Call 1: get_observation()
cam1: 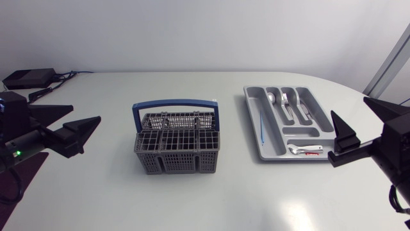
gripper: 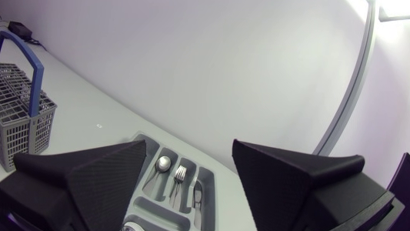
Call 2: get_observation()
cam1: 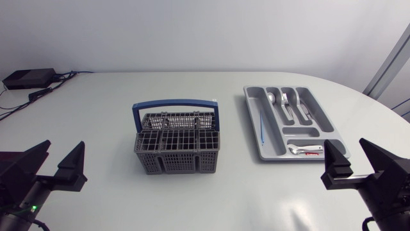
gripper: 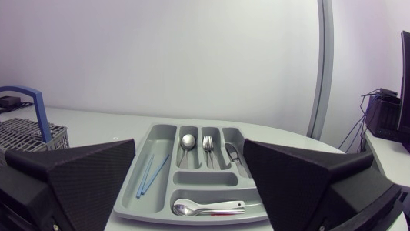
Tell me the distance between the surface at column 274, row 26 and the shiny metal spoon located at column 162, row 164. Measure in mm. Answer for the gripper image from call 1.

The distance is about 738 mm.

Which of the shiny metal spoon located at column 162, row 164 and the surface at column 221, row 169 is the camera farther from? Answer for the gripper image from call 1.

Looks like the surface at column 221, row 169.

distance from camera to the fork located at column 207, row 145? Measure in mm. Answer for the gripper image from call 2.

Approximately 521 mm.

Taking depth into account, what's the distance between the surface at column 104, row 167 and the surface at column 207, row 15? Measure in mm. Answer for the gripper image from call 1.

Roughly 767 mm in a straight line.

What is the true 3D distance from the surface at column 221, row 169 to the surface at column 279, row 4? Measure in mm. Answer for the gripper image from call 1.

~815 mm

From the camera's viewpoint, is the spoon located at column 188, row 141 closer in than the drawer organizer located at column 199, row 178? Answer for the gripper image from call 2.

nope

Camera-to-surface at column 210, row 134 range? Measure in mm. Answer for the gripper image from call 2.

The surface at column 210, row 134 sits about 560 mm away.

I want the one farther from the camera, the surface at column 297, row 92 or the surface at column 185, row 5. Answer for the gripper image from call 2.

The surface at column 297, row 92, it's more distant.

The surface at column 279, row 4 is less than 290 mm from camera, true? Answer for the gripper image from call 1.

nope

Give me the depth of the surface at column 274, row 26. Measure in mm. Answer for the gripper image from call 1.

The depth is 689 mm.

